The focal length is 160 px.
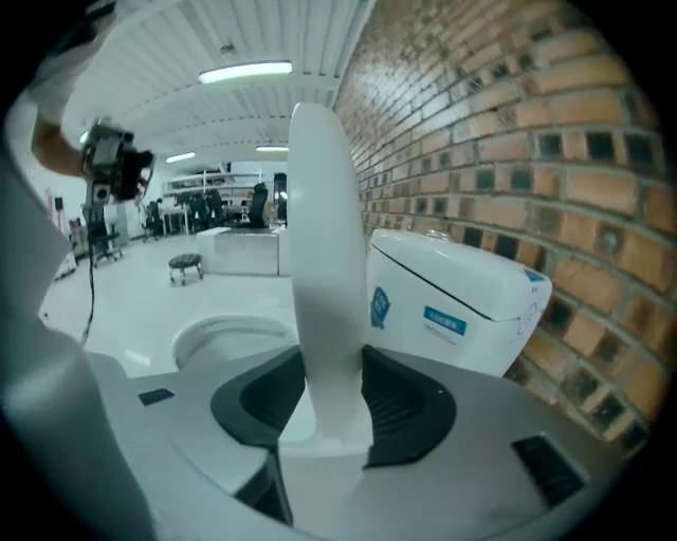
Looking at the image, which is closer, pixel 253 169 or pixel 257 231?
pixel 257 231

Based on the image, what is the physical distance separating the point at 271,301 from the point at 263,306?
87 mm

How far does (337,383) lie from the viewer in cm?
9.8

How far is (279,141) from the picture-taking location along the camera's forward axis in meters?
3.817

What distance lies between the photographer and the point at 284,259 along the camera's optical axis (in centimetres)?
162.2

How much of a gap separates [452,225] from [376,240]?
7.85 inches

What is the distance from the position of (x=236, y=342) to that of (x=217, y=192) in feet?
13.716

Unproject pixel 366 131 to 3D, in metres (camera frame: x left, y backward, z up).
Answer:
(-0.199, -0.771, 0.811)

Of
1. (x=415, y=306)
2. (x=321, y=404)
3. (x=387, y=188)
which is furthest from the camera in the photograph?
(x=387, y=188)

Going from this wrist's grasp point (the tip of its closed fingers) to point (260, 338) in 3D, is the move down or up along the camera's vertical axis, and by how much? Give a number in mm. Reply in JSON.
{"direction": "down", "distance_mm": 156}

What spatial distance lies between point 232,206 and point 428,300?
5297mm

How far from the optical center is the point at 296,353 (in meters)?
0.092

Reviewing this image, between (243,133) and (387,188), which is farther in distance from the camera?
(243,133)

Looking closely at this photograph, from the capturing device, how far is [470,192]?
0.857ft

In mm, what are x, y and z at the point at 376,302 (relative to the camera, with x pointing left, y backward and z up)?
(-76, -275, -63)

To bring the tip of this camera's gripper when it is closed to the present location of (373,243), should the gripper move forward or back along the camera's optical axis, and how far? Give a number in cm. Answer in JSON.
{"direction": "forward", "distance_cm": 22.0}

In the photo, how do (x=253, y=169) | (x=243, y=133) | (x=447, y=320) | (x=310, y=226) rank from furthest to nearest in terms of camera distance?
(x=253, y=169)
(x=243, y=133)
(x=447, y=320)
(x=310, y=226)

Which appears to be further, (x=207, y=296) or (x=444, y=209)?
(x=207, y=296)

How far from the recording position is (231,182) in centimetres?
432.2

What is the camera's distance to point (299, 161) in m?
0.085

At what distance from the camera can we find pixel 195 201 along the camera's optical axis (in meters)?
2.978

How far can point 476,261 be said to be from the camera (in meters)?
0.119

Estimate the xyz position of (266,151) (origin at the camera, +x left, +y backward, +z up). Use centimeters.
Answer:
(207.9, -409.9, 359.9)

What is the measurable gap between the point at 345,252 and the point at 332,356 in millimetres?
67

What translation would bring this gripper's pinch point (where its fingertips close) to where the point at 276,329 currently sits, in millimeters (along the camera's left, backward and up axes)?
(150, -307, -119)

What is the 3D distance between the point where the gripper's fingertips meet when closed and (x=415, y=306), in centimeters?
13.0

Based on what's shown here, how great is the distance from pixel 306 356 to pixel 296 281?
2.01 inches
